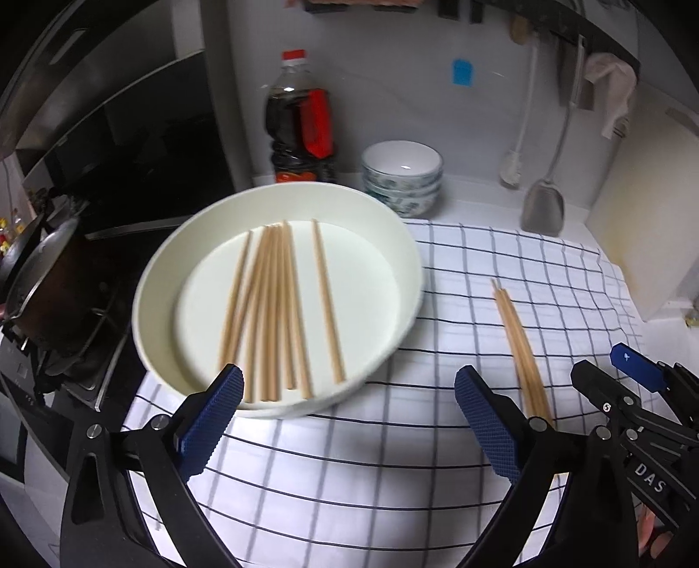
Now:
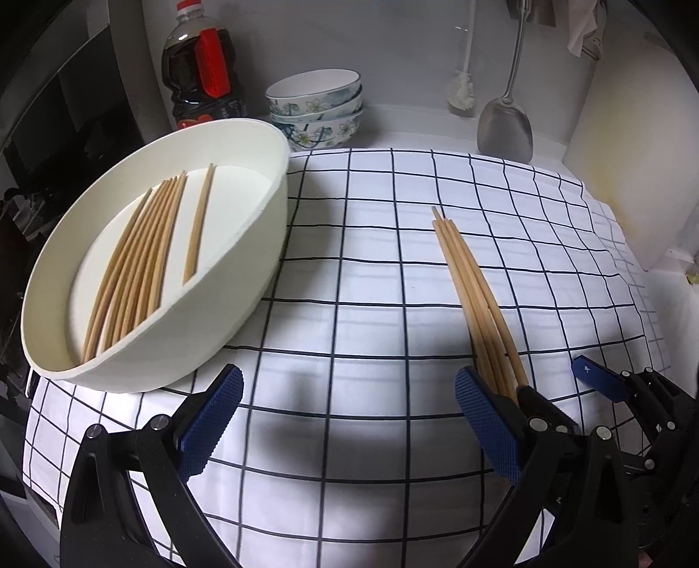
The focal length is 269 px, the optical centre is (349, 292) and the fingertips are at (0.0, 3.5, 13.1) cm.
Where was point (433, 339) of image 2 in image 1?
[494, 377]
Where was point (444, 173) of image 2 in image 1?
[500, 249]
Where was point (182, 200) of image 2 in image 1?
[295, 248]
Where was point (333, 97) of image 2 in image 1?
[424, 179]
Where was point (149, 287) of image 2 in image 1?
[288, 322]
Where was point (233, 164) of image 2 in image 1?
[335, 223]
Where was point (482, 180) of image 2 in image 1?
[526, 255]
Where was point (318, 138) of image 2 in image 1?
[406, 210]
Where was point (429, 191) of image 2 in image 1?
[490, 265]
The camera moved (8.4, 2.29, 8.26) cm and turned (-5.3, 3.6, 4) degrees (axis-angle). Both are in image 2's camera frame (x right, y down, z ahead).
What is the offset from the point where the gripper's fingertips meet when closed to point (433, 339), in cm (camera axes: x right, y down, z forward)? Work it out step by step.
Match in image 1: (494, 377)
Lens distortion: too large to triangulate
Estimated depth ≈ 17.2 cm
Right of the camera ≈ 5.6 cm
Down from the camera ≈ 3.2 cm
From the fingertips = (right, down, depth) - fingertips = (5.6, 3.2, 17.2) - (0.0, 3.5, 13.1) = (5.6, -0.3, 4.1) cm
Would the fingertips close on that exact spot? no
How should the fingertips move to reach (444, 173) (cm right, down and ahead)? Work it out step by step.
Match in image 1: (500, 249)
Lens distortion: too large to triangulate
Estimated depth ≈ 26.3 cm
Right of the camera ≈ 10.5 cm
Down from the camera ≈ -13.1 cm
From the fingertips = (right, down, depth) - fingertips = (10.5, -13.1, 26.3) - (0.0, 3.5, 13.1) = (10.5, -16.6, 13.2) cm
Would the fingertips close on that exact spot? no
